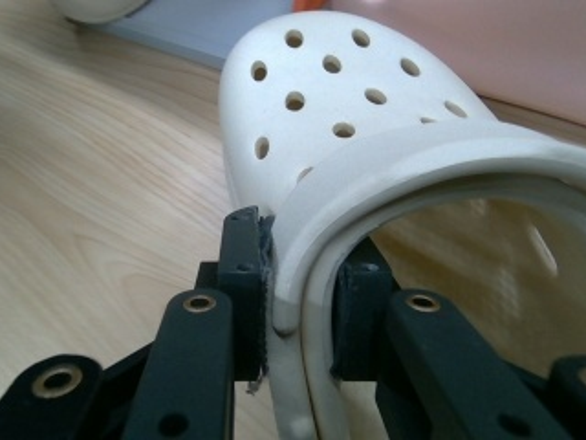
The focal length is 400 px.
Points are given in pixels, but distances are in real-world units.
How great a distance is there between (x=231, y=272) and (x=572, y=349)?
0.123m

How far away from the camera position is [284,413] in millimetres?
81

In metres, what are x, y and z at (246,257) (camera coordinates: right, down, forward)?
(-0.010, 0.008, 0.080)

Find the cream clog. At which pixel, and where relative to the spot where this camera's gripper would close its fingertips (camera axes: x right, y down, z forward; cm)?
[381,156], offset (1.9, -1.9, -3.2)

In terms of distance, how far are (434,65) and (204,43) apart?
0.173 metres

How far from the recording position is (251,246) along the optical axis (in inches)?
3.28

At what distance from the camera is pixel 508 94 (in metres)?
0.187

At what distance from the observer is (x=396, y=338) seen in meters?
0.071

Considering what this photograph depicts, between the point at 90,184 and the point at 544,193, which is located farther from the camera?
the point at 90,184

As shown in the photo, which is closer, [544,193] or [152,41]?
[544,193]

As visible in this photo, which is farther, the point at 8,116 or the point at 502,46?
the point at 8,116

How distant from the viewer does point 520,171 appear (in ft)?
0.260

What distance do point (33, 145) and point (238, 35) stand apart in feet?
0.527

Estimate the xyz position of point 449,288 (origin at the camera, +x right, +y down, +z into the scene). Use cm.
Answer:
(6.3, 2.8, 16.8)

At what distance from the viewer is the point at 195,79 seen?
0.254 m

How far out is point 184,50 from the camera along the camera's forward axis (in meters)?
0.258

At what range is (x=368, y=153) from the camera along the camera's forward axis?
0.275ft

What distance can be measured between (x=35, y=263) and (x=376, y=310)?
0.214 m
